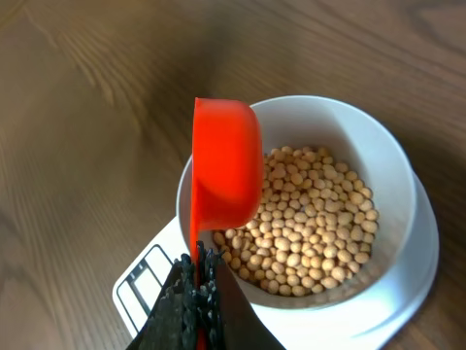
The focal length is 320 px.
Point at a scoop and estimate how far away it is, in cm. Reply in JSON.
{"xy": [227, 154], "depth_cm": 12.7}
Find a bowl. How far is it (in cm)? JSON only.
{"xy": [303, 121], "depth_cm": 19.3}
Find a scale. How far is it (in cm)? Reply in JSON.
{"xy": [356, 324], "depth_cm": 16.6}
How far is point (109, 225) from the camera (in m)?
0.316
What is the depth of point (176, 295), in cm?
7.6
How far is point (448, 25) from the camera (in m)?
0.256
